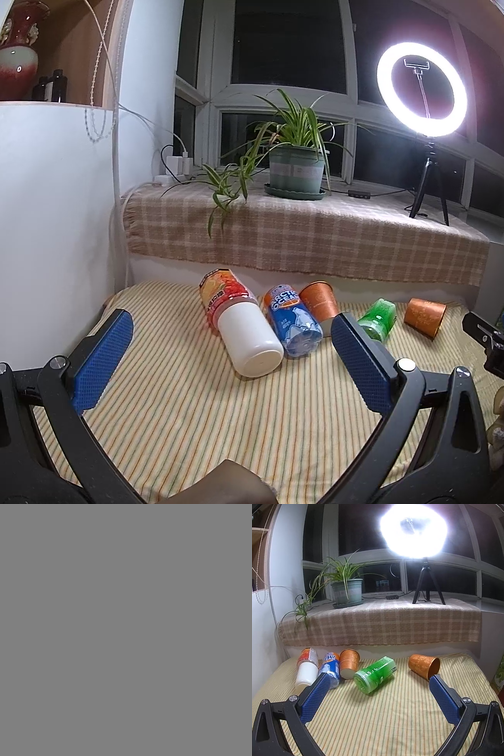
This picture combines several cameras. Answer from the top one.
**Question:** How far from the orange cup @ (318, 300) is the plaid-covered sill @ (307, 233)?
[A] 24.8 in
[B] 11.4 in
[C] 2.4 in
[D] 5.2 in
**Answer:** D

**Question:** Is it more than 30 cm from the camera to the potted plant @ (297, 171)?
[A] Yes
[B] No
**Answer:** A

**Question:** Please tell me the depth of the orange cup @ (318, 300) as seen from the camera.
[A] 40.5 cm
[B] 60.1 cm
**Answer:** A

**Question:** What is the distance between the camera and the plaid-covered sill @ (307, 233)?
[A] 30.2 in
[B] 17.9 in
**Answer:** B

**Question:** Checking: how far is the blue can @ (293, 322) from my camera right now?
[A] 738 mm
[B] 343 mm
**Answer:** B

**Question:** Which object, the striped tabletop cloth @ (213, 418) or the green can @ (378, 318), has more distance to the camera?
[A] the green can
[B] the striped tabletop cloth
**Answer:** A

